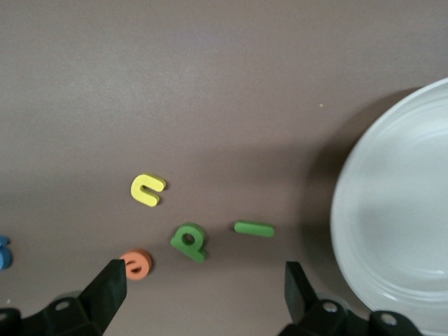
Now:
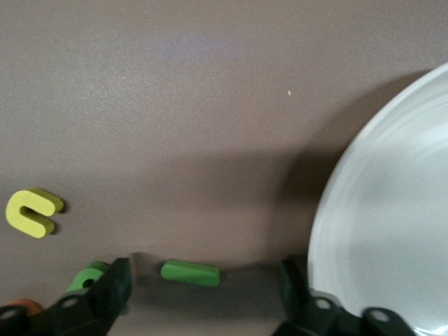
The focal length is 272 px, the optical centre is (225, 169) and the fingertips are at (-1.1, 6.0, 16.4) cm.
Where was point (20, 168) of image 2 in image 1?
[137, 159]
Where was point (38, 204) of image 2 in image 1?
[152, 184]
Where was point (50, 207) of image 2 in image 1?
[160, 185]
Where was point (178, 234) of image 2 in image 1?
[244, 201]
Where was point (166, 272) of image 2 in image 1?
[237, 228]
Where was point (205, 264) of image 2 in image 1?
[263, 222]
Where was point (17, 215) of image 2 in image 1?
[138, 192]
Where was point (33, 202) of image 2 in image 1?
[149, 182]
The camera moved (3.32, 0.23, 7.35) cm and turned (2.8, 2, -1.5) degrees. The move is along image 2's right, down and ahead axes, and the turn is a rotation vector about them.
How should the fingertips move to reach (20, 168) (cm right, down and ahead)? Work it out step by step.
Same point in image 1: (137, 159)
Lens distortion: small
Without the rotation = (137, 159) rotated by (-2.8, -2, 1.5) degrees = (127, 170)
Disparity in x = 127 - 20 = 107 px
Pixels from centre = 127 - 225 = -98 px
Depth = (focal length * move right - pixels from centre * move ahead) / disparity = (272 * 3.32 - (-98) * 7.35) / 107 = (903.04 - (-720.3)) / 107 = 1623.34 / 107 = 15.2 cm
Right of the camera: about -11.7 cm
Down from the camera: about -0.1 cm
Offset = (right, down, depth) - fingertips = (-11.7, -0.1, 15.2) - (-1.1, 6.0, 16.4) = (-10.6, -6.1, -1.2) cm
Between the fingers? no
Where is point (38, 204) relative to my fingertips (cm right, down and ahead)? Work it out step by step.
Same point in image 1: (152, 184)
Lens distortion: small
Without the rotation = (152, 184) rotated by (-2.8, -2, 1.5) degrees = (141, 196)
Disparity in x = 141 - 38 = 103 px
Pixels from centre = 141 - 225 = -84 px
Depth = (focal length * move right - pixels from centre * move ahead) / disparity = (272 * 3.32 - (-84) * 7.35) / 103 = (903.04 - (-617.4)) / 103 = 1520.44 / 103 = 14.8 cm
Right of the camera: about -10.3 cm
Down from the camera: about 2.0 cm
Offset = (right, down, depth) - fingertips = (-10.3, 2.0, 14.8) - (-1.1, 6.0, 16.4) = (-9.2, -4.0, -1.6) cm
Between the fingers? no
